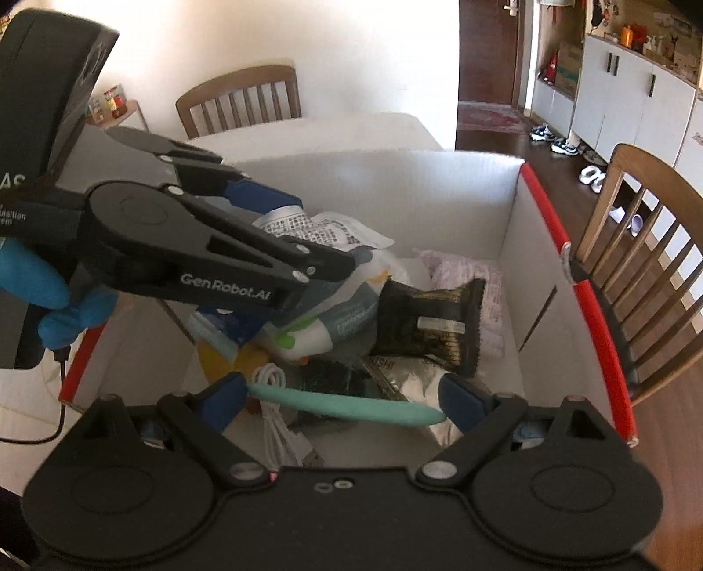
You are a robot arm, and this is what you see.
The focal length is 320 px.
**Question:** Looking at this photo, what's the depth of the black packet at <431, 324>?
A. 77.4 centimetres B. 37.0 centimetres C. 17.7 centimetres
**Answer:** C

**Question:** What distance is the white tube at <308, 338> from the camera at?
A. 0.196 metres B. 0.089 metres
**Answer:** A

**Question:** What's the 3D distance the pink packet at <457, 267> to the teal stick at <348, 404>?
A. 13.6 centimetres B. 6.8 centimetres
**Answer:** A

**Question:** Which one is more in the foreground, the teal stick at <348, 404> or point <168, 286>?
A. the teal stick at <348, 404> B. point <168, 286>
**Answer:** B

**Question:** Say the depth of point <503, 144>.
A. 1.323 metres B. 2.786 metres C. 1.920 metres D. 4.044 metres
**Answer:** C

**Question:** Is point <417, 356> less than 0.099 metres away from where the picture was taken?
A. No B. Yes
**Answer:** A

